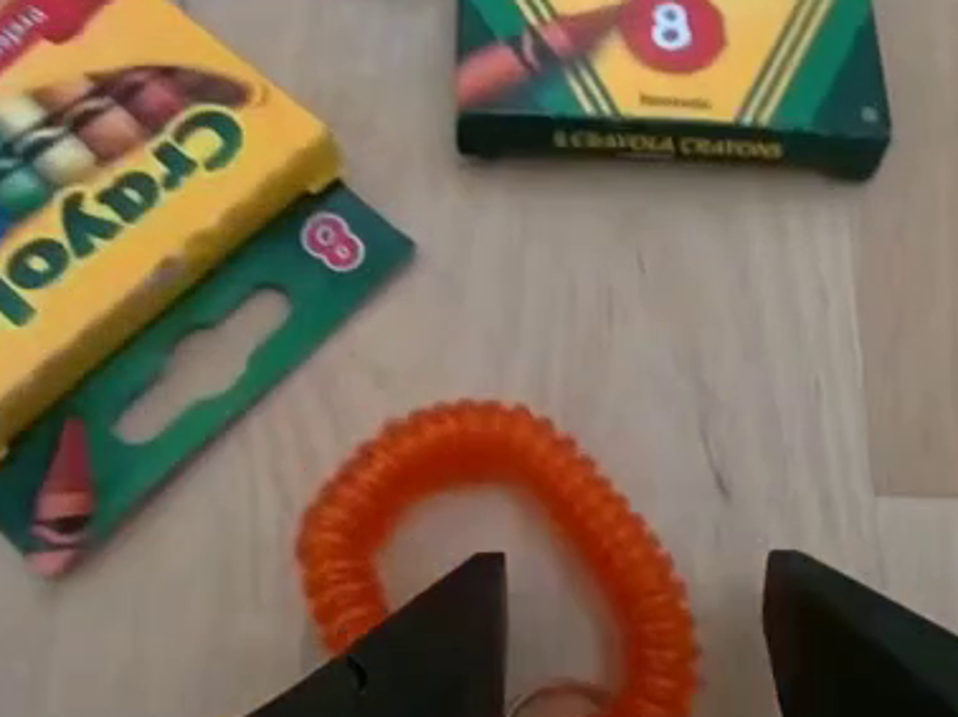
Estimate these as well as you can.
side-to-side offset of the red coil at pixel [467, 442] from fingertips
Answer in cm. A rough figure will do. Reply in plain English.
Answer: The left/right displacement of the red coil at pixel [467, 442] relative to the tool tip is 2 cm left.
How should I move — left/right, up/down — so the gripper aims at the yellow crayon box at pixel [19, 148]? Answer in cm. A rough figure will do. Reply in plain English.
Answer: For the TCP to aim directly at the yellow crayon box at pixel [19, 148], the required in-plane correction is 9 cm left and 5 cm up.
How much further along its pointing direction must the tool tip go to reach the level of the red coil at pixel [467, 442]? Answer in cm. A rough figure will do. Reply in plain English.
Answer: Only counting the approach direction, the red coil at pixel [467, 442] is forward of the fingertip plane by 1 cm.
